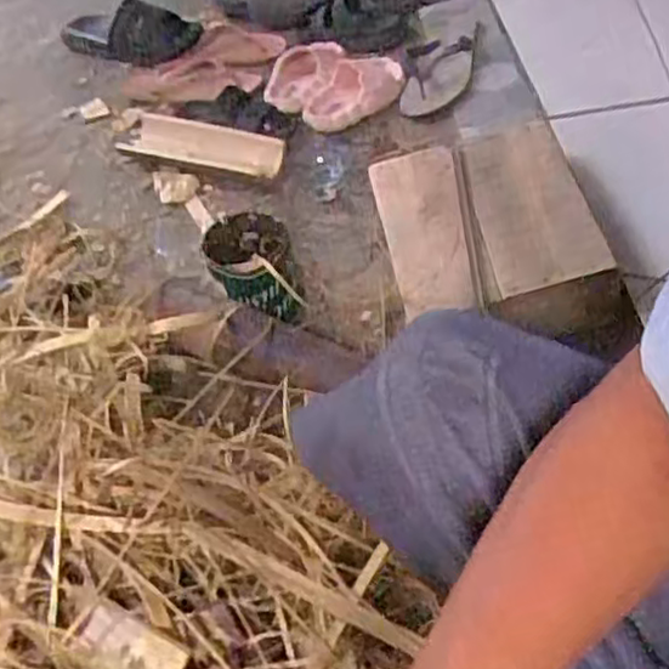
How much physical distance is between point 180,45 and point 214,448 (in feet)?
2.71

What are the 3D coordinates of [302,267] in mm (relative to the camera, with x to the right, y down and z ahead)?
(-35, -81, 1005)

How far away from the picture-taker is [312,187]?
3.794ft

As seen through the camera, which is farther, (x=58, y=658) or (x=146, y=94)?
(x=146, y=94)

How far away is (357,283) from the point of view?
39.25 inches

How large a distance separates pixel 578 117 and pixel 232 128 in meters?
0.48

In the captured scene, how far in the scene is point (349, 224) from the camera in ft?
3.63

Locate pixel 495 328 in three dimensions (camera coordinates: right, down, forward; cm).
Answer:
(9.5, -0.4, 47.6)

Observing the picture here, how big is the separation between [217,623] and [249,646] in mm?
33

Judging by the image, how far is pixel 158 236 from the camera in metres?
1.07

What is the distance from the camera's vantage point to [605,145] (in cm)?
107.1

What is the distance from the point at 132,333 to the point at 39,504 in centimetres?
19.1

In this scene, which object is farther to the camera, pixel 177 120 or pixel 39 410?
pixel 177 120

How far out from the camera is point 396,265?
0.91 m

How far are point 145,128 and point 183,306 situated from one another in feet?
1.43

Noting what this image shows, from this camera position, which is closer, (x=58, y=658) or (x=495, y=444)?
(x=495, y=444)

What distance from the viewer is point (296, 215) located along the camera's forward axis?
1127mm

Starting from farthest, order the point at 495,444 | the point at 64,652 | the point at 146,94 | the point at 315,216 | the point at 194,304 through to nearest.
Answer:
the point at 146,94, the point at 315,216, the point at 194,304, the point at 64,652, the point at 495,444

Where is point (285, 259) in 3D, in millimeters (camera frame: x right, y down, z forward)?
(-55, -90, 991)

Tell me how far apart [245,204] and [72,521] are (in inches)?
22.30

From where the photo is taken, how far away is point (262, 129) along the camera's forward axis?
120.4cm

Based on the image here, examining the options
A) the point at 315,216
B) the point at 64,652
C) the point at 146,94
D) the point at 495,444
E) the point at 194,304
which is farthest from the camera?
the point at 146,94

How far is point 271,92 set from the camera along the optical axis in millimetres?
1274
